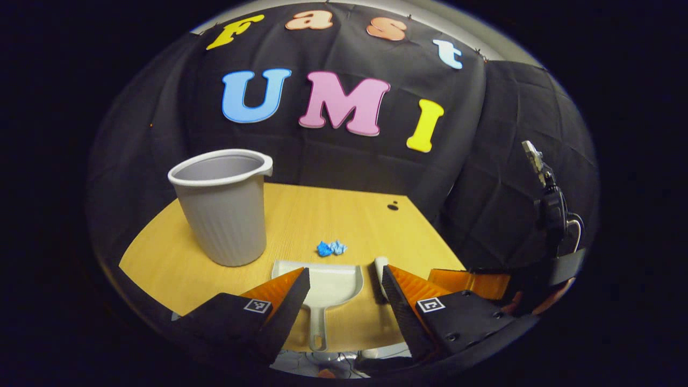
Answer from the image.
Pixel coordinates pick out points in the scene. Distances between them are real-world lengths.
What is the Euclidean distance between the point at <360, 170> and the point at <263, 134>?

They're about 0.384 metres apart.

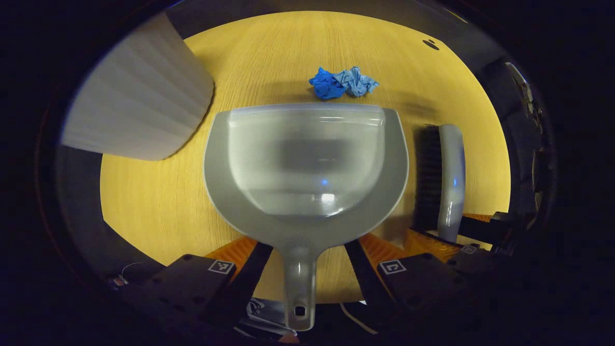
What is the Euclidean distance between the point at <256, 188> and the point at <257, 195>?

They're about 0.007 metres apart.

